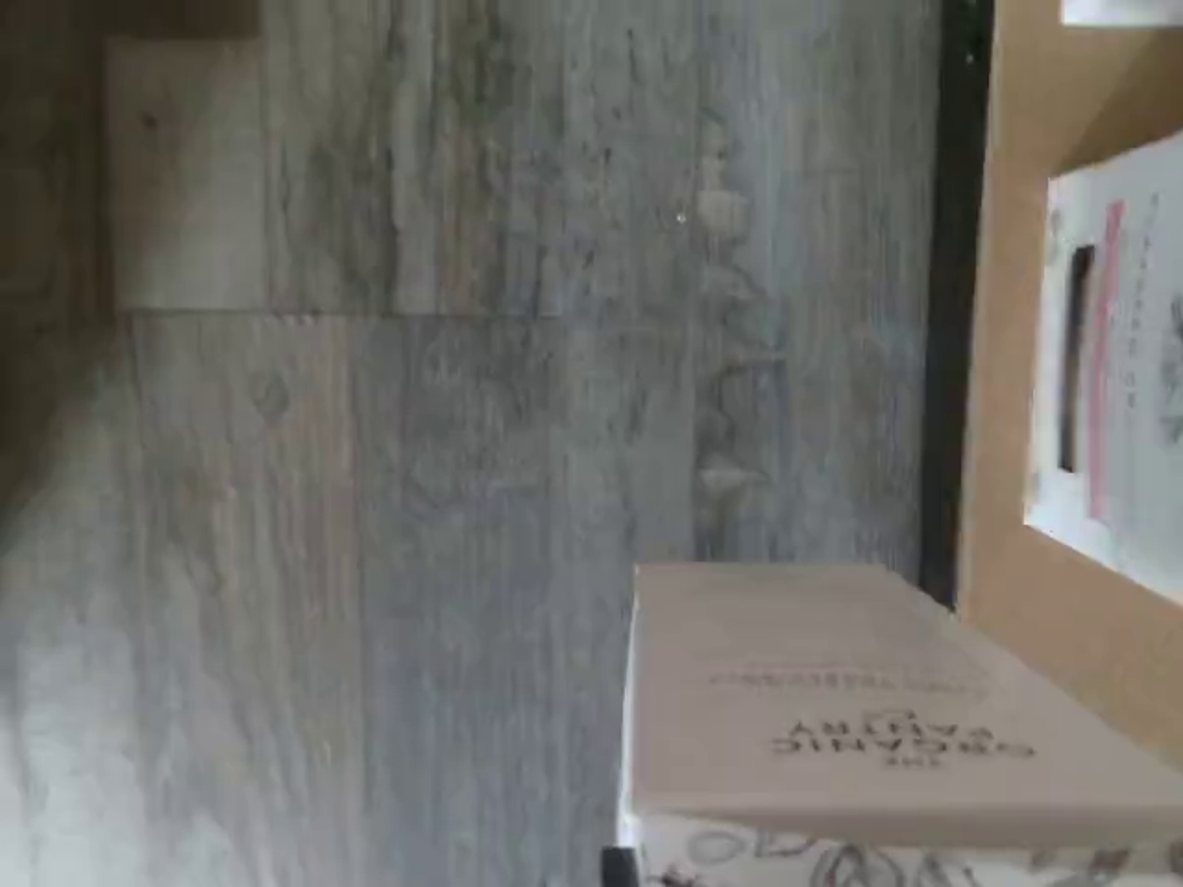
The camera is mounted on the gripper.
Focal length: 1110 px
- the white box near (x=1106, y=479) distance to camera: 32.5 cm
